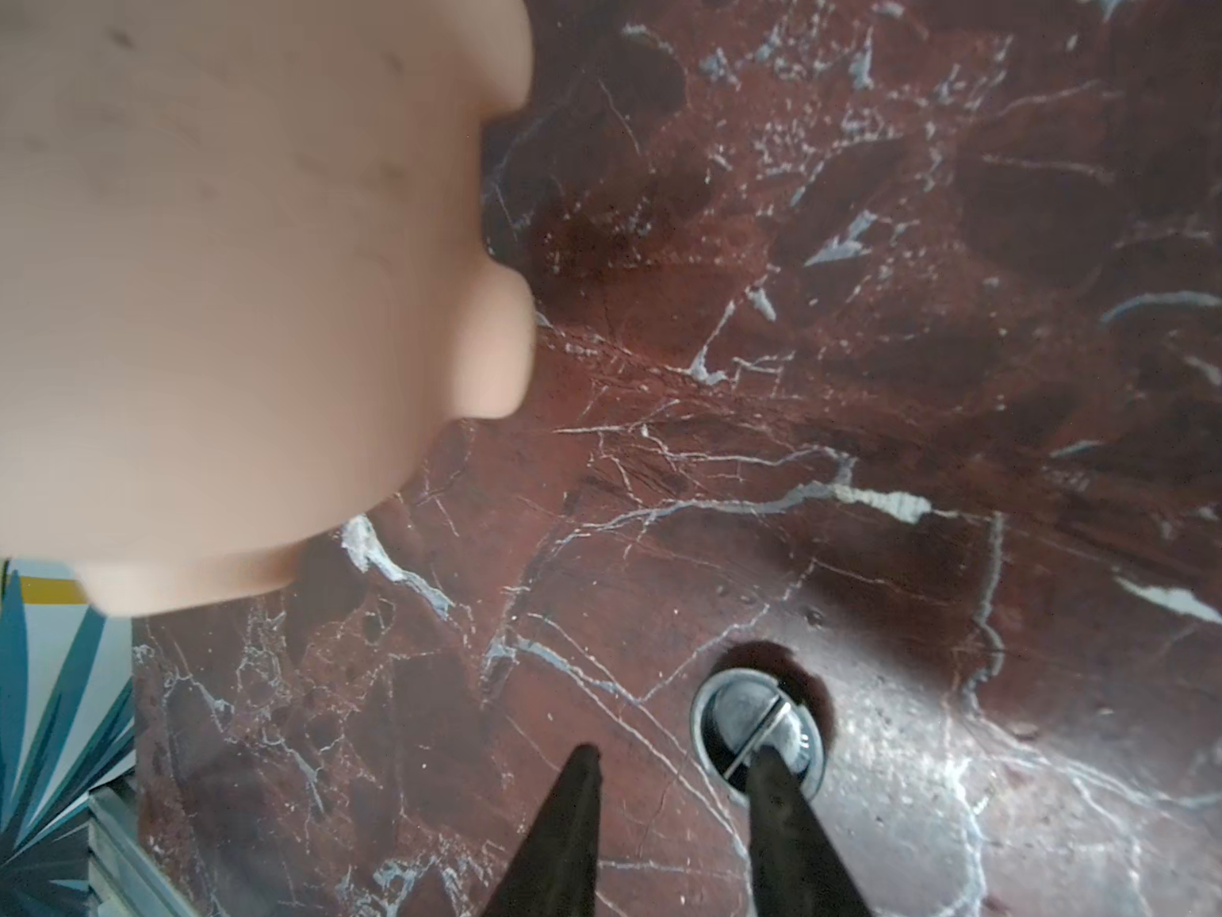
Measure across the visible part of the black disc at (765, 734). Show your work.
Real size ~ 3.5 cm
Edges: (692, 737), (820, 732)
Apparent size = sqrt((820 - 692)**2 + (737 - 732)**2) = 128 px
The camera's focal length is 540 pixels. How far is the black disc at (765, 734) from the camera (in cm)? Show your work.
Depth = focal length * real size / apparent size = 540 * 3.5 / 128 = 14.8 cm
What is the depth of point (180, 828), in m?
0.322
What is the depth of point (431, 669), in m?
0.203
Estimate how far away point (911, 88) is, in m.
0.115
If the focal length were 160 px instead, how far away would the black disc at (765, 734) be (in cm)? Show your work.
Depth = focal length * real size / apparent size = 160 * 3.5 / 128 = 4.4 cm
